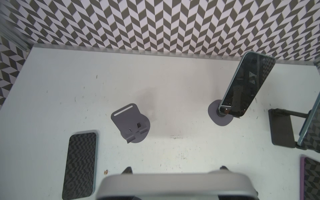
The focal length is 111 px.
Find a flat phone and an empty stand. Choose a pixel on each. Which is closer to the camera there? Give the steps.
Flat phone: pixel (79, 164), depth ≈ 29.1 cm
Empty stand: pixel (128, 121), depth ≈ 25.5 cm
Compare the depths: 25.5 < 29.1
Closer to the camera: empty stand
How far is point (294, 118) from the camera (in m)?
0.394
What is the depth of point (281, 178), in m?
0.326
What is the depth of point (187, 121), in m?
0.359
